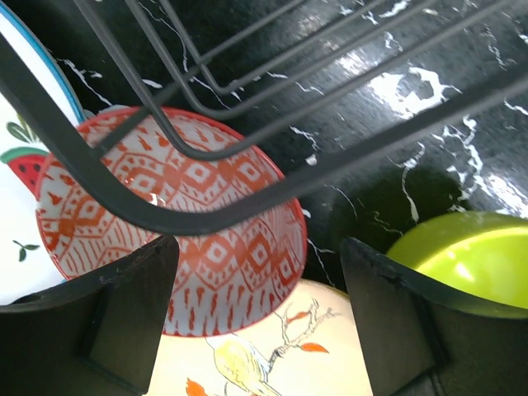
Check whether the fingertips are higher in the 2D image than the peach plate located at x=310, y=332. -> Yes.
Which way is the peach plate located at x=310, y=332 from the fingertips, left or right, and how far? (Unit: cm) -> That's 3.4 cm right.
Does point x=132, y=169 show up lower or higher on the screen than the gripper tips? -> Point x=132, y=169 is higher in the photo.
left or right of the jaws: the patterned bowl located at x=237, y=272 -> I'm going with left.
